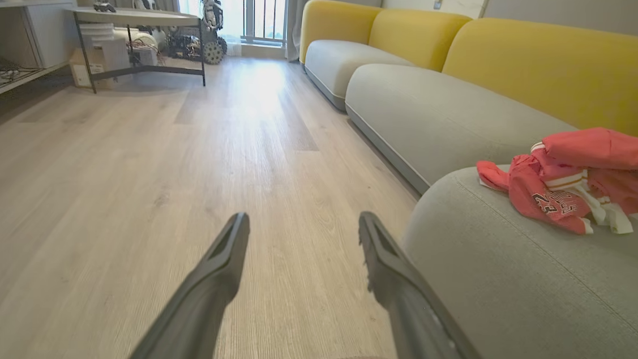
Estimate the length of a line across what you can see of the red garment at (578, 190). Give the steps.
Actual size ≈ 14.7 cm
Edge pixels: (573, 132), (583, 233)
Size in pixels = sqrt((583 - 573)^2 + (233 - 132)^2) = 101 px
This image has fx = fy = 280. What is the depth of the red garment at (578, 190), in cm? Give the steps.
Depth = focal length * actual size / size in pixels = 280 * 14.7 / 101 = 40.8 cm
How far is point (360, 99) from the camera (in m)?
1.503
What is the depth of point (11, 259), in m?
0.669
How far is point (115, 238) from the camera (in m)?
0.764
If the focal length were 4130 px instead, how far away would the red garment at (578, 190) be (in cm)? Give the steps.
Depth = focal length * actual size / size in pixels = 4130 * 14.7 / 101 = 601.1 cm
